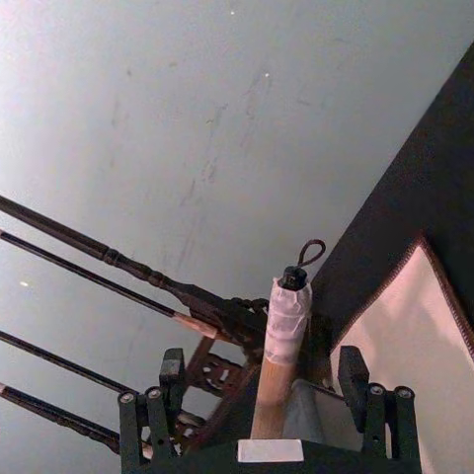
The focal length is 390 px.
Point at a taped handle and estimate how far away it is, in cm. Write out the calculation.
Position in the image: (284, 320)
Opposite edges: (266, 335), (300, 342)
Size in pixels = √((300 - 266)² + (342 - 335)²) = 35 px
Actual size ≈ 1.3 cm
Distance = focal length × actual size / size in pixels = 390 × 1.3 / 35 = 14.5 cm
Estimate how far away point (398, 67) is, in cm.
36.0
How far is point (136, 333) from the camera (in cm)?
59.5
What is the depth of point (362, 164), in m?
0.410
